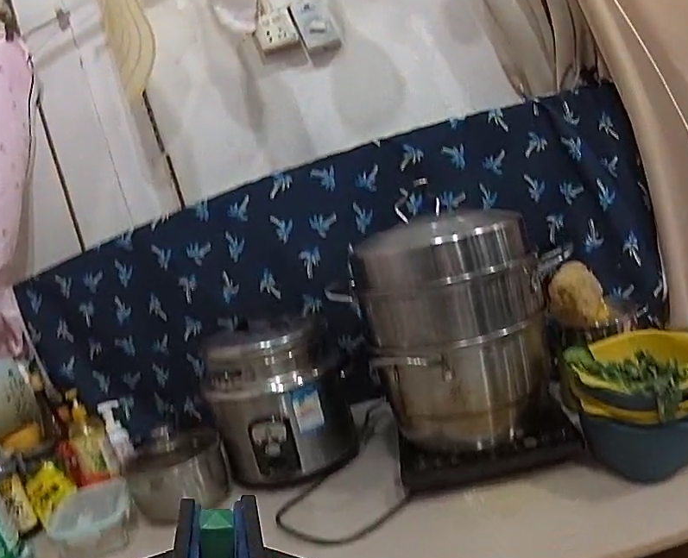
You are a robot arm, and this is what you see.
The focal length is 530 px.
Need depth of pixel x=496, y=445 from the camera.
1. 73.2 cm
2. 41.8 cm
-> 1
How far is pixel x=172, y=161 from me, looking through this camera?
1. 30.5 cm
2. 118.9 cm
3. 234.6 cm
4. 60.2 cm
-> 2
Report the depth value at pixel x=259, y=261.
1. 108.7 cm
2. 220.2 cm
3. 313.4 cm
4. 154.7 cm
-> 1
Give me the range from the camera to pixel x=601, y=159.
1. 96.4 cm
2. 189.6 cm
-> 1
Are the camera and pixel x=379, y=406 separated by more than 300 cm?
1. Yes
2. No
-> 2
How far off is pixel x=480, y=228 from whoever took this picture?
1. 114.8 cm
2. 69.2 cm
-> 2
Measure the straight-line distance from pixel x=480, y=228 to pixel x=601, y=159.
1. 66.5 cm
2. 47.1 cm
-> 2
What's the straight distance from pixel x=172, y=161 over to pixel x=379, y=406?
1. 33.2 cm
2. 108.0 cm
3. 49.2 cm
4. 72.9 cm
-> 4
